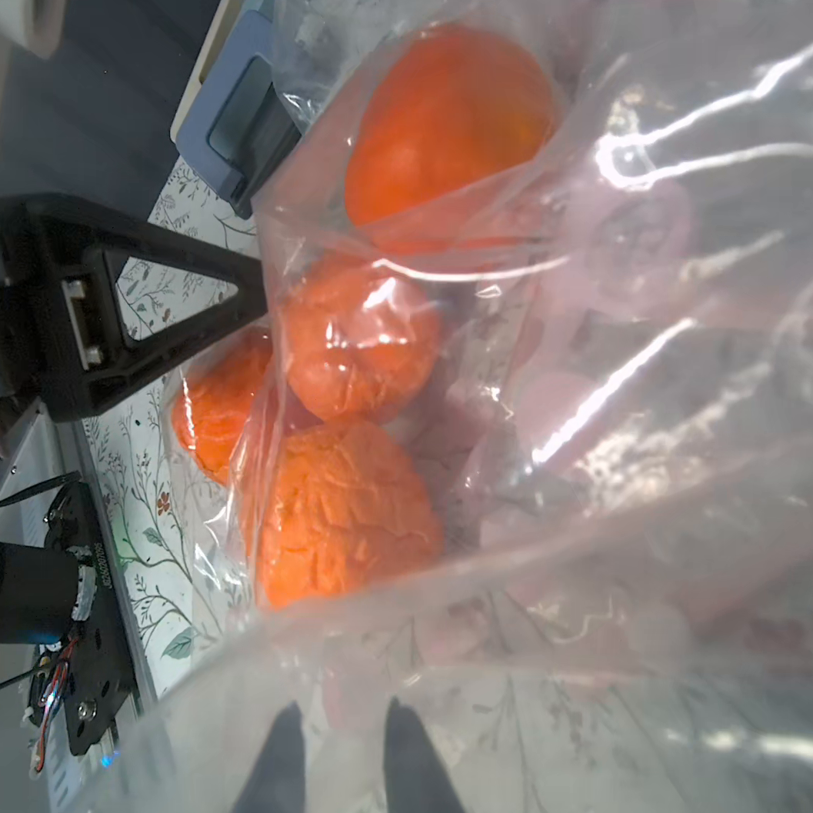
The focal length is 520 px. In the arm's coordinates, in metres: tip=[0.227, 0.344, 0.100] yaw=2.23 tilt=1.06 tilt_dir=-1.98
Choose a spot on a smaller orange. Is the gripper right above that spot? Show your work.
Smaller orange: at (381, 372)
Where the gripper would land: (546, 719)
Offset right in the picture ≈ -0.015 m
Offset up in the picture ≈ 0.093 m
Picture right, in the arm's axes = (cos(yaw), sin(yaw)) = (cos(2.23), sin(2.23)) = (-0.612, 0.790)
Picture up, in the arm's axes = (-sin(yaw), cos(yaw)) = (-0.790, -0.612)
Move = offset right × picture right + offset up × picture up = -0.015 × (-0.612, 0.790) + 0.093 × (-0.790, -0.612) = (-0.064, -0.069) m
Goal = tip + move = (0.227, 0.344) + (-0.064, -0.069) = (0.163, 0.275) m
Length of the move = √((-0.064)² + (-0.069)²) = 0.094 m
Lined up (within 0.02 m)? 0.094 ≥ 0.02, so no
